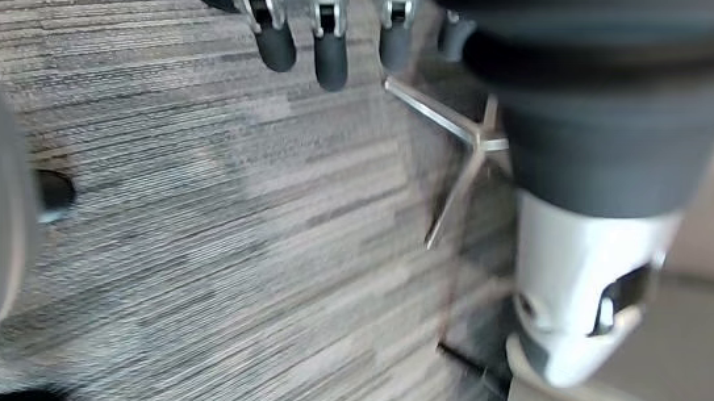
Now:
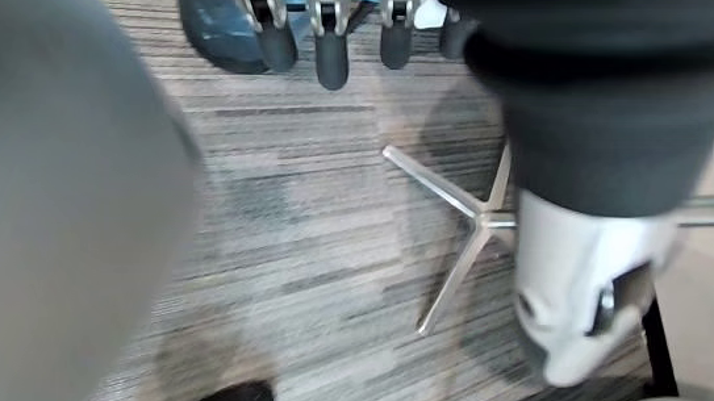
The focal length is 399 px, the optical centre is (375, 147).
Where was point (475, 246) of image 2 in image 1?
[472, 168]
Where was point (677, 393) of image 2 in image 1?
hidden
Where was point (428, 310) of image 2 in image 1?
[433, 228]
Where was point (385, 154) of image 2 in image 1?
[386, 86]
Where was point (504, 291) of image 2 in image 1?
[495, 203]
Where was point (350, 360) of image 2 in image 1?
[371, 277]
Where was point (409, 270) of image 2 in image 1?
[415, 194]
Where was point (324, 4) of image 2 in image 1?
on the gripper
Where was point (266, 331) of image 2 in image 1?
[297, 262]
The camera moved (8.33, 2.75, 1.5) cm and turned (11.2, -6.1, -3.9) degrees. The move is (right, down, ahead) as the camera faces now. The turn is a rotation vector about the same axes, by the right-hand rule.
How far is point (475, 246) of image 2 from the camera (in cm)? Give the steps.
In image 1: (472, 168)
Lens distortion: small
Without the rotation = (472, 168) rotated by (-11.2, 6.1, 3.9) degrees = (518, 259)
Parallax in x = 518 − 475 = 43 px
Pixels from centre = 518 − 375 = 143 px
Depth = (focal length × move right − pixels from centre × move ahead) ÷ parallax = (399 × 8.33 − 143 × 1.5) ÷ 43 = (3323.67 − 214.5) ÷ 43 = 3109.17 ÷ 43 = 72.3 cm
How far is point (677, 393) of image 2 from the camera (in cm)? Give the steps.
In image 1: hidden, so can't triangulate
Depth by eye ≈ 87.5 cm
